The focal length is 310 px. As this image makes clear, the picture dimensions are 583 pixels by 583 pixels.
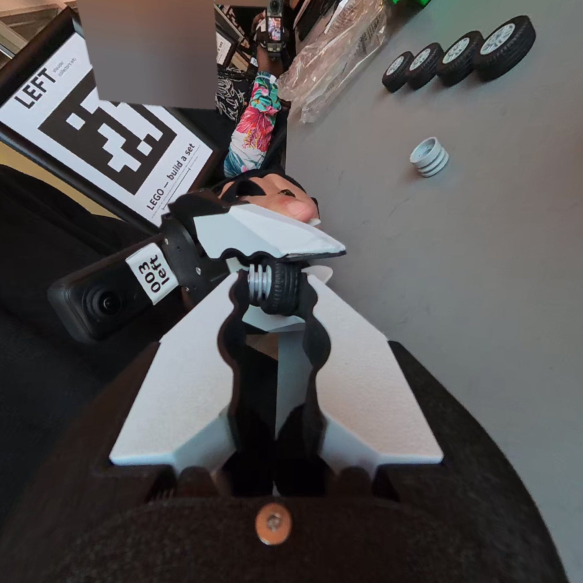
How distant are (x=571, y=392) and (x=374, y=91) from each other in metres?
0.352

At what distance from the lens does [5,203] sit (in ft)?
0.940

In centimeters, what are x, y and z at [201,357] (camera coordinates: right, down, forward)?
(-2.6, 1.9, 8.6)

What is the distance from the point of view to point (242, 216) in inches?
6.01

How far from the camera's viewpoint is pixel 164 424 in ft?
0.218

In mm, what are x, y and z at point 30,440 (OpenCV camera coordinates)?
(-178, 102, 196)

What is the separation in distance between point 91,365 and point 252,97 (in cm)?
89.7

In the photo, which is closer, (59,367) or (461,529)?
(461,529)

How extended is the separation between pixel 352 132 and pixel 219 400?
34.5cm

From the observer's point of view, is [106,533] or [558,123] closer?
[106,533]

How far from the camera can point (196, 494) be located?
0.053m

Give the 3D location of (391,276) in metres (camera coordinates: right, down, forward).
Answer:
(0.059, -0.008, 0.189)

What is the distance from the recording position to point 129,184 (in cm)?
52.3

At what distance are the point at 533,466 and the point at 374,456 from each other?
0.072 meters

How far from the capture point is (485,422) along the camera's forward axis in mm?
113

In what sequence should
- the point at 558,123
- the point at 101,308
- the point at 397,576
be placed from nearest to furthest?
1. the point at 397,576
2. the point at 558,123
3. the point at 101,308

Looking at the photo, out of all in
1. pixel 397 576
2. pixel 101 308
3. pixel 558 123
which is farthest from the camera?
pixel 101 308

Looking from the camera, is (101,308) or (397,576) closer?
(397,576)

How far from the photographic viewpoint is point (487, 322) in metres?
0.131

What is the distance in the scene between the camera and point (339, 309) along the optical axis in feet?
0.358

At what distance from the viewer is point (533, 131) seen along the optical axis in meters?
0.163

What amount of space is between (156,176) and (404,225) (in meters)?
0.494

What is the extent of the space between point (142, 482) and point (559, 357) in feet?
0.427
